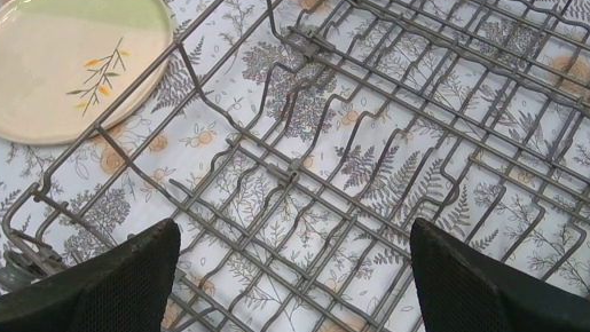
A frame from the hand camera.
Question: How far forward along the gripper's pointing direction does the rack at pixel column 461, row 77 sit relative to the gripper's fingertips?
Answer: about 246 millimeters

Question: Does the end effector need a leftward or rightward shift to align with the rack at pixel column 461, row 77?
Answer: right

